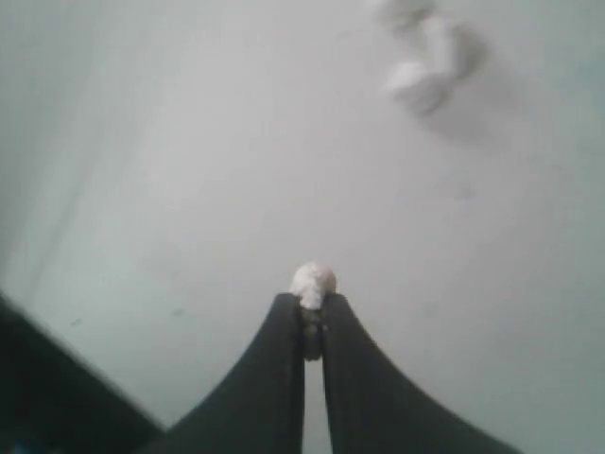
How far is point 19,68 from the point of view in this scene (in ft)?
0.793

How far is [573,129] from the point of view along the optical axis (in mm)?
182

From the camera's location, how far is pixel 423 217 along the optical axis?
20.4 cm

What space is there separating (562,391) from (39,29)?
0.972ft

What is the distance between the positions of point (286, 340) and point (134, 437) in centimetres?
23.2

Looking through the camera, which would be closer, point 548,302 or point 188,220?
point 548,302

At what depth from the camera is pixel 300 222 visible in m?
0.220

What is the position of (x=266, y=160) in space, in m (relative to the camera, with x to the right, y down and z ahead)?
(-0.017, -0.022, 0.218)

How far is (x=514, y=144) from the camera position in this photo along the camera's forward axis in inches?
7.42

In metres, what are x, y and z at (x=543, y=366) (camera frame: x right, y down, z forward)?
(0.104, 0.069, 0.203)

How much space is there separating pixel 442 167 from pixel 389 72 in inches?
1.80

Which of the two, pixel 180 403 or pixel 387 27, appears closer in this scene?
pixel 387 27

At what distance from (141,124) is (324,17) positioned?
0.103m

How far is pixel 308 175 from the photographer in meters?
0.214

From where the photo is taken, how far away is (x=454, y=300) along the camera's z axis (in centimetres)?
20.8

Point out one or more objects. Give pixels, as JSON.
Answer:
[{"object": "small white crumb", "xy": [312, 280]}]

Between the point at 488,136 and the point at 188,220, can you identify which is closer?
the point at 488,136

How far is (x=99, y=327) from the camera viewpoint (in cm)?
26.7
